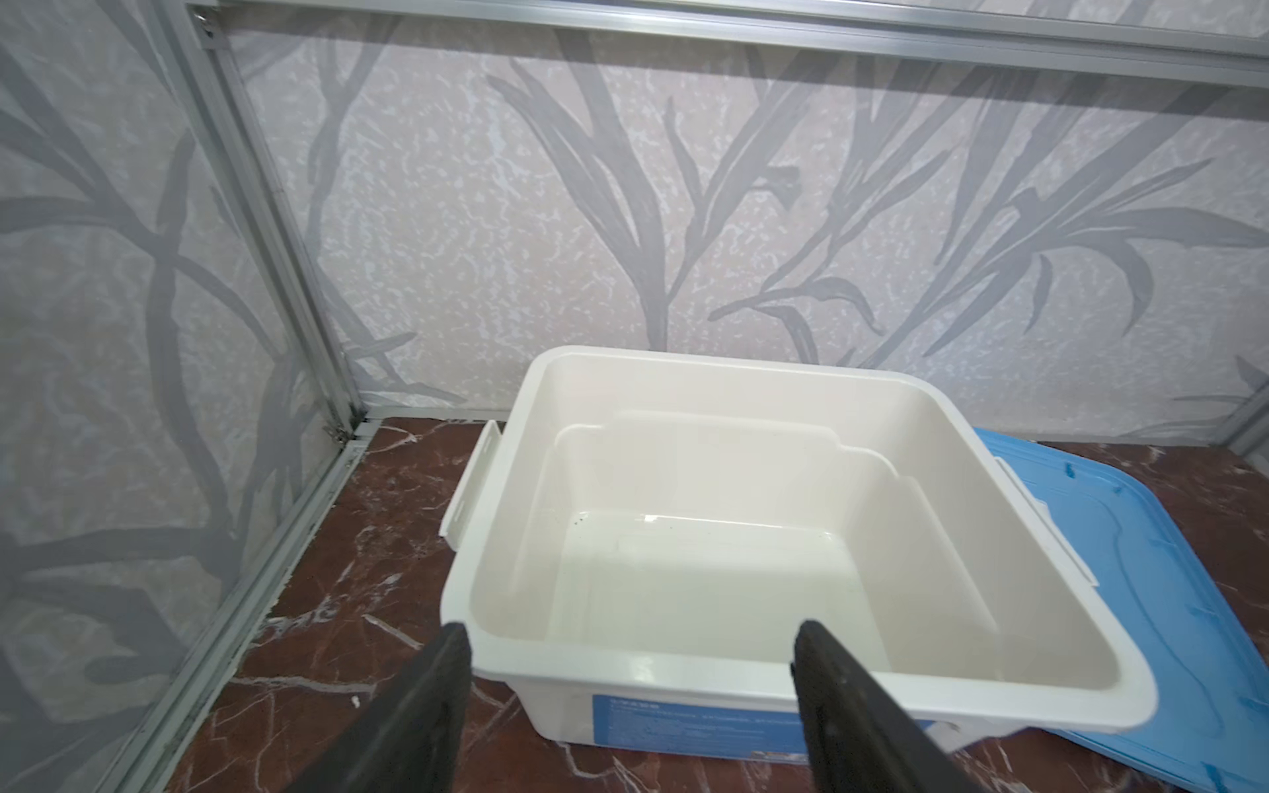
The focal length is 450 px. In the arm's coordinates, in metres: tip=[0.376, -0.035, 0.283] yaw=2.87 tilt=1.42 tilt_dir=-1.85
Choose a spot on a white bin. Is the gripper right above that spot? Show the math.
White bin: pixel (686, 676)
Going straight down, the gripper lands: below the picture
Gap right in the picture ≈ 0.030 m
Gap up in the picture ≈ 0.042 m
Picture right, in the arm's axes = (cos(yaw), sin(yaw)) = (cos(2.87), sin(2.87)) = (-0.963, 0.268)
Picture up, in the arm's axes = (-sin(yaw), cos(yaw)) = (-0.268, -0.963)
Move = gap right × picture right + gap up × picture up = 0.030 × (-0.963, 0.268) + 0.042 × (-0.268, -0.963) = (-0.040, -0.032) m
Target = tip + move = (0.376, -0.035) + (-0.040, -0.032) = (0.336, -0.067) m
Length of the move = √((-0.040)² + (-0.032)²) = 0.051 m
Lined up (within 0.02 m)? 0.051 ≥ 0.02, so no
